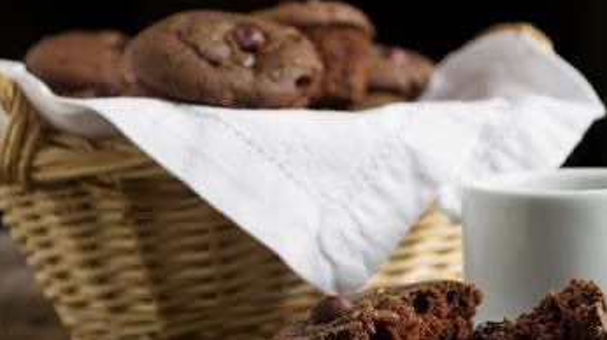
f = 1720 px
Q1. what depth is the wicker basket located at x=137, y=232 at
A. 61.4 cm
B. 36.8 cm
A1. A.

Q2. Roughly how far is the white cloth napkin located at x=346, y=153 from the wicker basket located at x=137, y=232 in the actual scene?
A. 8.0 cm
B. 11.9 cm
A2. A.

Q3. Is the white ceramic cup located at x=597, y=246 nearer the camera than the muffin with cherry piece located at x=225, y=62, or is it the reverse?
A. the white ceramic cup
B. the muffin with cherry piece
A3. A.

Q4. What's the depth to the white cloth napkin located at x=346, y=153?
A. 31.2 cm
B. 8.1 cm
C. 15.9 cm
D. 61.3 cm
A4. D.

